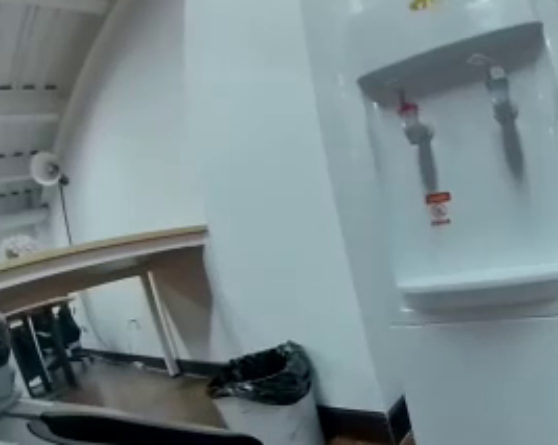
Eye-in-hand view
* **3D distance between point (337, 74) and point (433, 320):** 65.8 cm
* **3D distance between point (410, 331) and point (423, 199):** 17.8 cm
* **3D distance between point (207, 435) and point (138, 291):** 227.2 cm
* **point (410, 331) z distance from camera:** 37.1 cm
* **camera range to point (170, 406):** 143.8 cm
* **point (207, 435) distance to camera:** 12.9 cm
